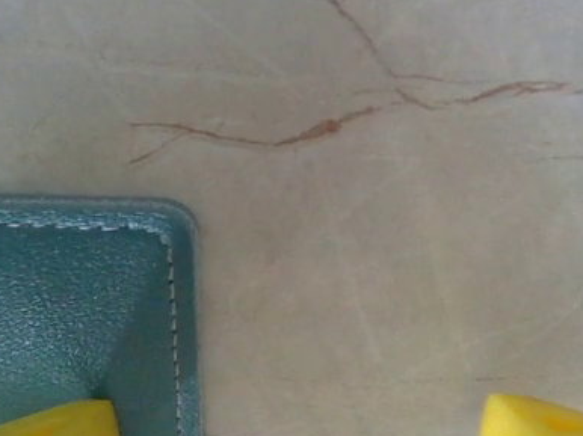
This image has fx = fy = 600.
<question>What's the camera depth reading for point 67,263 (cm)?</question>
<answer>Approx. 8.1 cm</answer>
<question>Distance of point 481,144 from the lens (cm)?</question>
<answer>Approx. 7.4 cm</answer>
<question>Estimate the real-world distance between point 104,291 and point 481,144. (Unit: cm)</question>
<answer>Approx. 5.4 cm</answer>
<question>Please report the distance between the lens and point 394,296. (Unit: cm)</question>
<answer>Approx. 8.6 cm</answer>
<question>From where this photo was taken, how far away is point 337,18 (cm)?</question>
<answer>Approx. 6.6 cm</answer>
